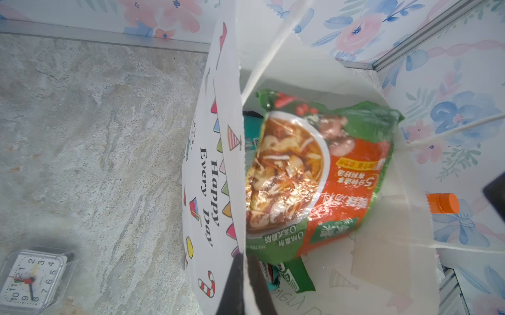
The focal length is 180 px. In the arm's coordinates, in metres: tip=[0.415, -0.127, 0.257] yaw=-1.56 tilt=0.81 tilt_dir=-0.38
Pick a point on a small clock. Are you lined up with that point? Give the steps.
Small clock: at (48, 265)
Going straight down, the gripper lands at: (196, 228)
Error right in the picture ≈ -0.176 m
Error up in the picture ≈ -0.033 m
Picture right, in the arm's axes = (cos(yaw), sin(yaw)) = (cos(-1.56), sin(-1.56)) = (0.011, -1.000)
Picture up, in the arm's axes = (-sin(yaw), cos(yaw)) = (1.000, 0.011)
Move = error right * picture right + error up * picture up = -0.176 * (0.011, -1.000) + (-0.033) * (1.000, 0.011) = (-0.035, 0.176) m
Goal = tip + move = (0.415, -0.127) + (-0.035, 0.176) = (0.380, 0.049) m
Distance to move = sqrt((-0.035)^2 + 0.176^2) = 0.179 m
Lined up (within 0.02 m)? 0.179 >= 0.02, so no
